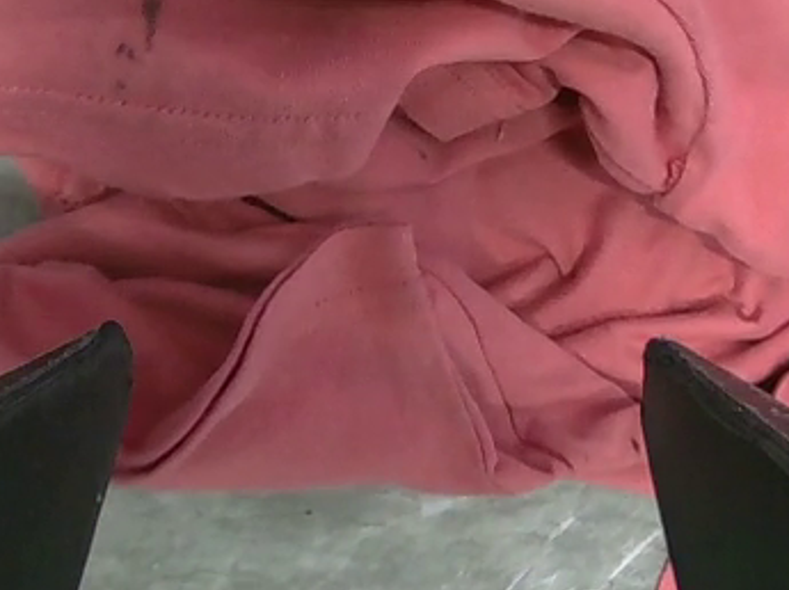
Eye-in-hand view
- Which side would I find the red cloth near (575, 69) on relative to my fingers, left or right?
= right
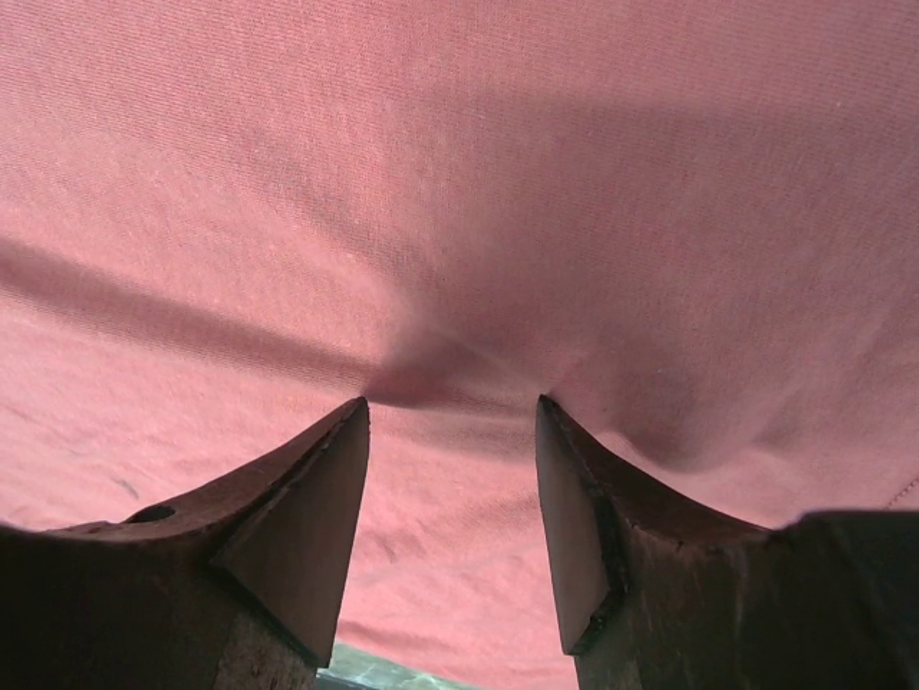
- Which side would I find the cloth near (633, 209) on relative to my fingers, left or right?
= right
